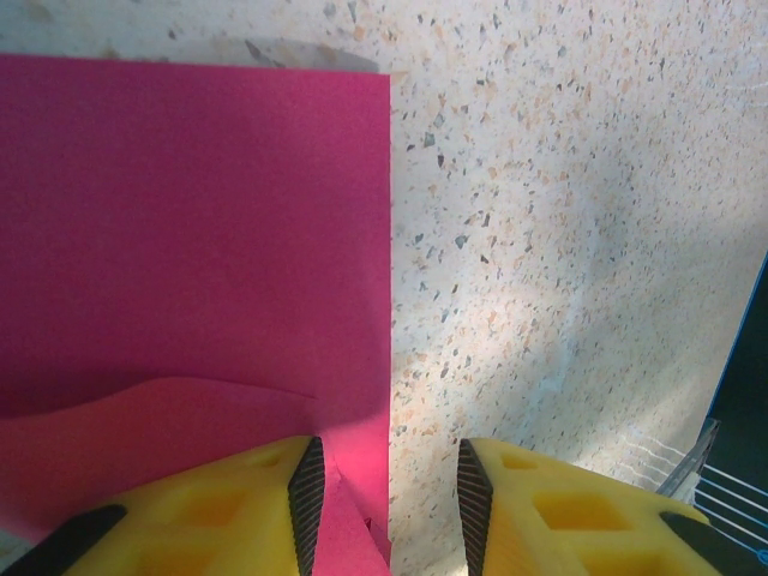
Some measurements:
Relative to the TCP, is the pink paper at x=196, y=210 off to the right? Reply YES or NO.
NO.
